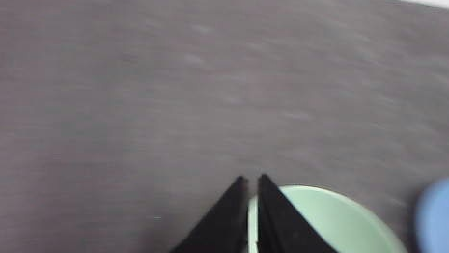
Reaching the whole plate at (348, 225) means the fingers travel 7.5 cm to the right, 16.1 cm down and 18.7 cm forward.
